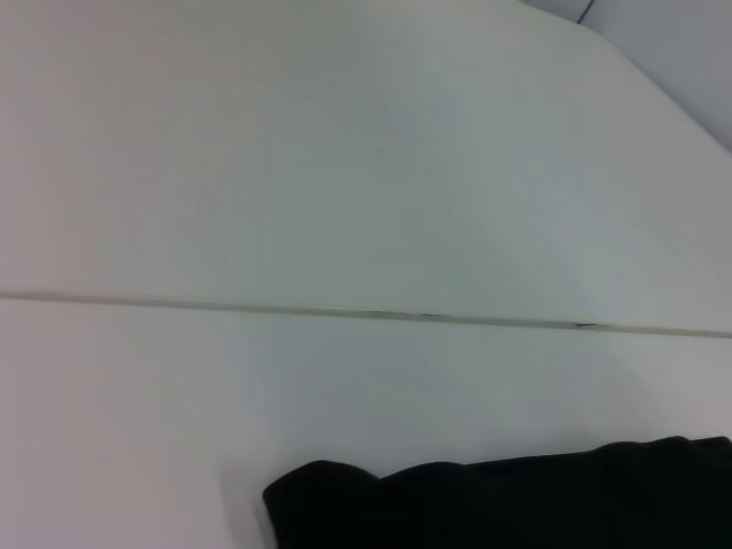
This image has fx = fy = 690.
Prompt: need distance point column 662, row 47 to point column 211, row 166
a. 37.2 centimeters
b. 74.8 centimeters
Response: b

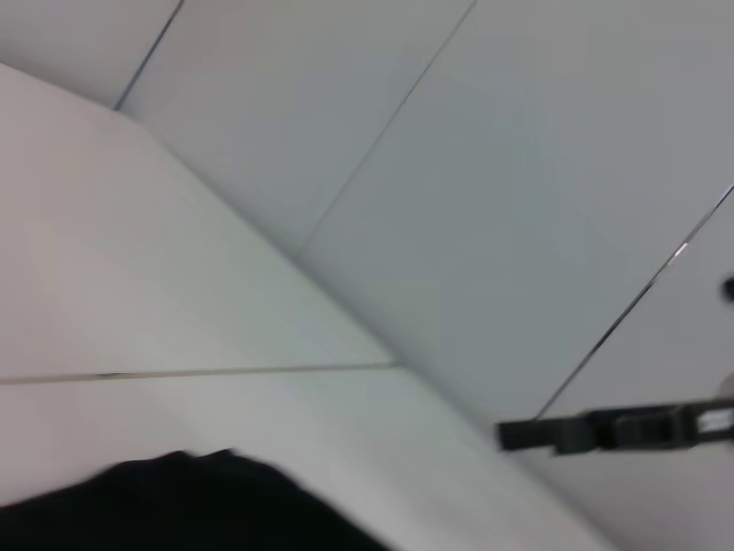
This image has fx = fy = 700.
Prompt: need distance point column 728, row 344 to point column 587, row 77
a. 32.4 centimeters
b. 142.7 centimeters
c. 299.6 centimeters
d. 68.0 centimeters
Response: a

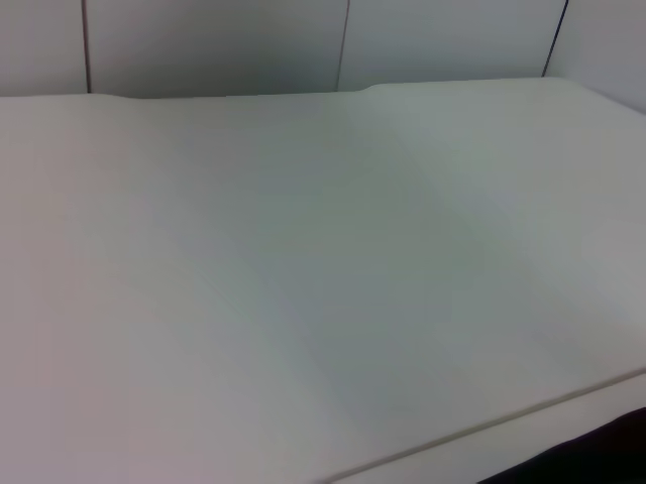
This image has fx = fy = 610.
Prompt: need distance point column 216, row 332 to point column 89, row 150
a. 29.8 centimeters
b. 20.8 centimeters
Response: a

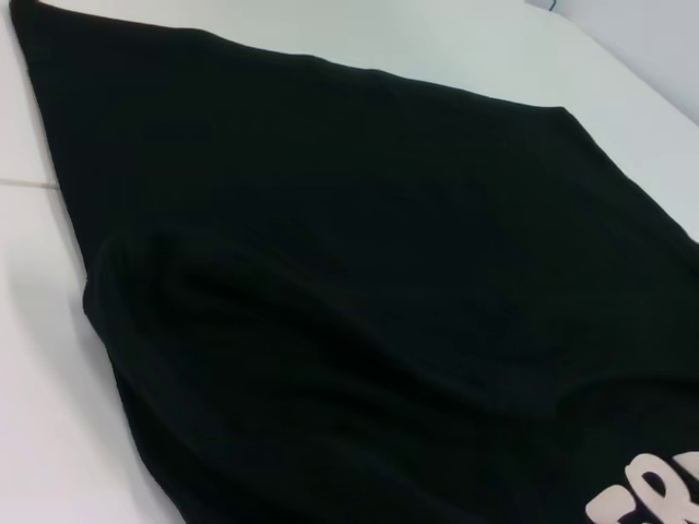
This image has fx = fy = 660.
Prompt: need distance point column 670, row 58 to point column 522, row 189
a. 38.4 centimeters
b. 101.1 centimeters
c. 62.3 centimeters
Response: c

